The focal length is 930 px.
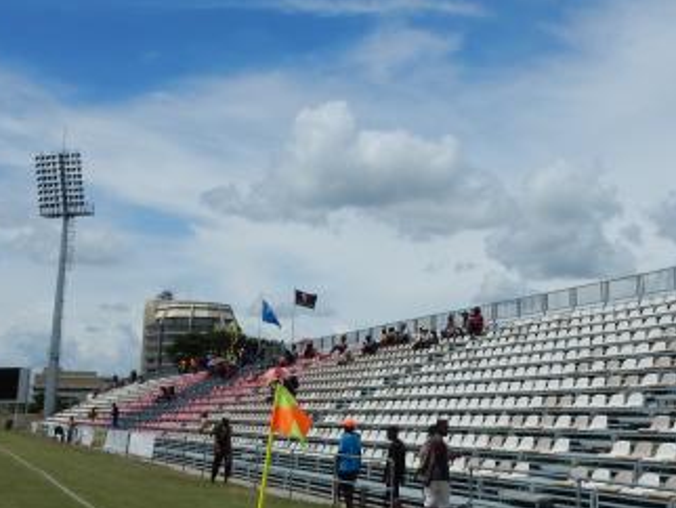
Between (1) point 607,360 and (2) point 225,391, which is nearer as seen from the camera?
(1) point 607,360

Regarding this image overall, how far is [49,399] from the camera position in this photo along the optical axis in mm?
74043

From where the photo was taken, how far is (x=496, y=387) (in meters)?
23.6

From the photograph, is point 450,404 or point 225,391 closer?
point 450,404

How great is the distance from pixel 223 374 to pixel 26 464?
70.8ft

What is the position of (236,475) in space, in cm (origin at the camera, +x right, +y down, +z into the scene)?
(-280, 623, 2697)

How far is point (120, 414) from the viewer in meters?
57.4

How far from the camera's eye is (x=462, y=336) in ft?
104

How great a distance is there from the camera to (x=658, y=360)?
19024 mm

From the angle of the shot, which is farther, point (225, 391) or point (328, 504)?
point (225, 391)

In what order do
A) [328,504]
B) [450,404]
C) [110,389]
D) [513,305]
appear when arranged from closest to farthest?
[328,504], [450,404], [513,305], [110,389]

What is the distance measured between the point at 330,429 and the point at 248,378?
60.1 feet

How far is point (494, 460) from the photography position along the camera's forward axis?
18.0 m

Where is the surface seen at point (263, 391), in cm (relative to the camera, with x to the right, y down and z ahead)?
(-305, 577, 3999)

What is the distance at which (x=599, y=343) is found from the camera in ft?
74.1

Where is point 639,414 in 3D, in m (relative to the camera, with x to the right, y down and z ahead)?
(5.55, 2.98, 16.83)

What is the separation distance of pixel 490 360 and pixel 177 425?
70.8 ft

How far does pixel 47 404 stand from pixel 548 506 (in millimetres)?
65637

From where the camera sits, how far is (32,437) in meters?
56.7

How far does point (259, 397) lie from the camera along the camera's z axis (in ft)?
129

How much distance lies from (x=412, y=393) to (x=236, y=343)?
3518cm

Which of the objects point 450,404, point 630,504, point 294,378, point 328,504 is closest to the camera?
point 630,504

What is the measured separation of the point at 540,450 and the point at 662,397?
2443mm
